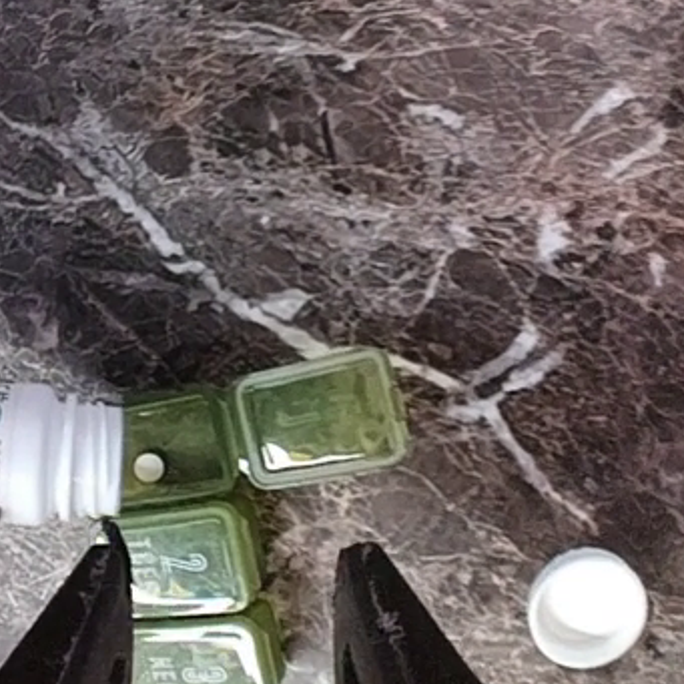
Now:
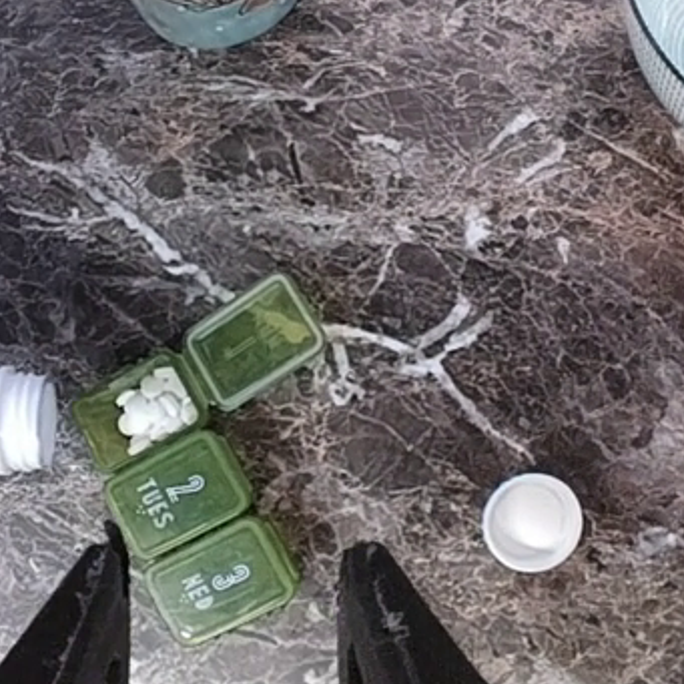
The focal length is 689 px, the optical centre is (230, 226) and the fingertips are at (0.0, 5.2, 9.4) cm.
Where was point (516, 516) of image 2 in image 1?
[570, 598]
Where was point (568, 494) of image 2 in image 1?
[633, 575]
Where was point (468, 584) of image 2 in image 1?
[503, 667]
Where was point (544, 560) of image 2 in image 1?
[597, 650]
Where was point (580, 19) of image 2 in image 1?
out of view
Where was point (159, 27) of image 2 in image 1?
out of view
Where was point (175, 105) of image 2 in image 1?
[182, 57]
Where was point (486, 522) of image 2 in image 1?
[534, 602]
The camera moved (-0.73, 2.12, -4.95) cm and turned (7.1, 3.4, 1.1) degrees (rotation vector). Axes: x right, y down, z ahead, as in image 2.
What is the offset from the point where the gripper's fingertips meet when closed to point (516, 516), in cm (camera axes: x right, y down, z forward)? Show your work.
In image 1: (570, 598)
Lens distortion: too large to triangulate
Depth by eye ≈ 17.8 cm
Right of the camera ≈ 8.4 cm
Down from the camera ≈ 8.5 cm
From the fingertips = (right, down, depth) - fingertips = (8.4, 8.5, 17.8) - (0.0, 5.2, 9.4) = (8.4, 3.3, 8.4) cm
Between the fingers? no
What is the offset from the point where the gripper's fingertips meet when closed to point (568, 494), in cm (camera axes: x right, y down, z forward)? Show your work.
In image 1: (633, 575)
Lens distortion: too large to triangulate
Depth by eye ≈ 17.4 cm
Right of the camera ≈ 9.9 cm
Down from the camera ≈ 7.8 cm
From the fingertips = (right, down, depth) - fingertips = (9.9, 7.8, 17.4) - (0.0, 5.2, 9.4) = (9.9, 2.6, 8.0) cm
Between the fingers? no
